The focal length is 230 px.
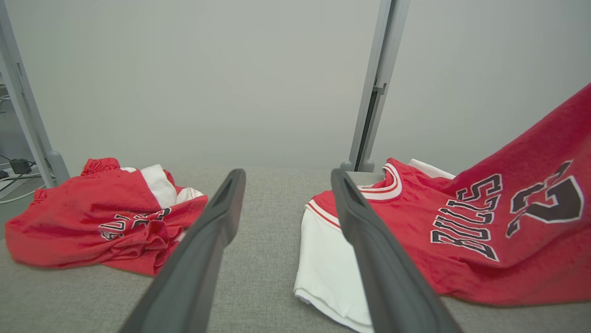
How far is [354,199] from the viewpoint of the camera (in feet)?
0.290

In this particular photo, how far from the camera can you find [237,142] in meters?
0.764

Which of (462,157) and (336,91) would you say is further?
(462,157)

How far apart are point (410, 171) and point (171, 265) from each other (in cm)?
43.2

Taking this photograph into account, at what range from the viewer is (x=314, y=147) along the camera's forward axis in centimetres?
78.1

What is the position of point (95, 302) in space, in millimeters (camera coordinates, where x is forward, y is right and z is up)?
(193, -181, -113)

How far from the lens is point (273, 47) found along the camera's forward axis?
63.9 cm

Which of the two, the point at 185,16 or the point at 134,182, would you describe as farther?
the point at 185,16

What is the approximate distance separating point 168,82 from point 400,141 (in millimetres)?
777

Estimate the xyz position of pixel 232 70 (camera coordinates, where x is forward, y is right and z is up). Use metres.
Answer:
(0.664, -0.189, 0.313)

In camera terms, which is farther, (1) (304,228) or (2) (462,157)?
(2) (462,157)

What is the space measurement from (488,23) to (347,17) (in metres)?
0.415

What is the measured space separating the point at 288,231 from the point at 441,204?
237 millimetres

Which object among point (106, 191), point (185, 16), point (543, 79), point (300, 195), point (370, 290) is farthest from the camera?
point (543, 79)

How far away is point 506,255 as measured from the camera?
0.218m

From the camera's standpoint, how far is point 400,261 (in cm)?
6.5

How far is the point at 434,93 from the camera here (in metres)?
0.717

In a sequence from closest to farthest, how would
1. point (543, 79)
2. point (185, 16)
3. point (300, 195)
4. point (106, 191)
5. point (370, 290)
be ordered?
point (370, 290), point (106, 191), point (300, 195), point (185, 16), point (543, 79)

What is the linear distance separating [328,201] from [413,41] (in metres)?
0.614

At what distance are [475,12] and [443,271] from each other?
30.44 inches

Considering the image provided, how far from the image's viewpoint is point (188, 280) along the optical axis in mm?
60

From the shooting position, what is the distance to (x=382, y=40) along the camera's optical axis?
652 millimetres

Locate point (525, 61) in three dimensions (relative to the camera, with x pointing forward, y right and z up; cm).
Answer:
(67.3, 71.5, 36.0)
